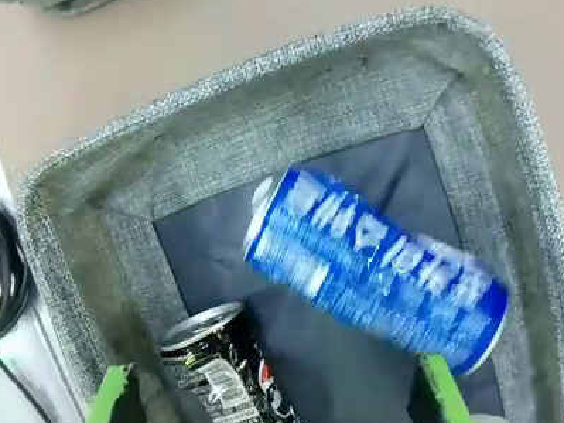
The estimated depth of the dark can at <236, 402> from the camera is 0.248 m.
The basket at <236, 118> is at a depth of 0.260 m.
The depth gap between the blue can at <376, 270> and the farther surface at <231, 145> is 0.047 m.
The surface at <263, 280> has a depth from the camera of 0.280 m.
Of the surface at <95, 200> and the surface at <330, 256>, the more remote from the camera is the surface at <95, 200>.
Comparing the surface at <58, 395> with the surface at <194, 283>, the nearer to the camera is the surface at <194, 283>.
From the viewpoint of this photo, the surface at <200, 384> is 0.246 m away.
